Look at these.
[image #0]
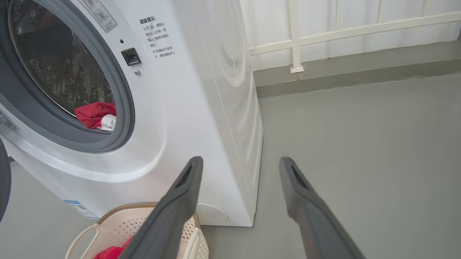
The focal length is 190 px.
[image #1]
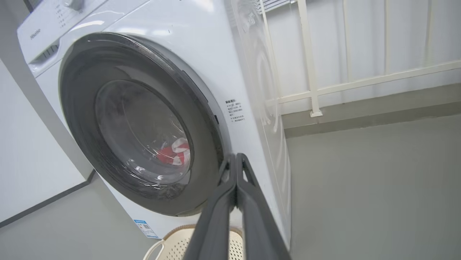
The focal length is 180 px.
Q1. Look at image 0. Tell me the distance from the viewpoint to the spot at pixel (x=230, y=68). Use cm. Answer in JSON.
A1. {"result_cm": 41.1}

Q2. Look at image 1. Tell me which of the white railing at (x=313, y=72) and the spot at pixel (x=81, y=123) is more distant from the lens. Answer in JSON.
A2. {"result": "white railing at (x=313, y=72)"}

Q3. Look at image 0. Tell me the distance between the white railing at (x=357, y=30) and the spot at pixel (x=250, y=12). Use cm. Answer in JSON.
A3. {"result_cm": 56.0}

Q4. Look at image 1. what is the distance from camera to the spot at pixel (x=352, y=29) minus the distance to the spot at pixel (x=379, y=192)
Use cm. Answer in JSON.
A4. {"result_cm": 35.3}

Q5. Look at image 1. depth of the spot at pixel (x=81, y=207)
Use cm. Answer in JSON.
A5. {"result_cm": 127.7}

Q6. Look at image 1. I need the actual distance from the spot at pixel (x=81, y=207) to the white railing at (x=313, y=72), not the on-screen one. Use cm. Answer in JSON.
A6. {"result_cm": 187.0}

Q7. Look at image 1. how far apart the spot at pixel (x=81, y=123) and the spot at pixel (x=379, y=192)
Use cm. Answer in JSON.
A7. {"result_cm": 99.0}

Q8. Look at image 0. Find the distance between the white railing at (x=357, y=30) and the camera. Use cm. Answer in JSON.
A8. {"result_cm": 100.4}

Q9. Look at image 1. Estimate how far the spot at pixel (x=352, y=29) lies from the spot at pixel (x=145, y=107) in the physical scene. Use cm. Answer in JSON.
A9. {"result_cm": 119.4}

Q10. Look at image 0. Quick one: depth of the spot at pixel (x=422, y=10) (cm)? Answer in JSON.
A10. {"result_cm": 89.6}

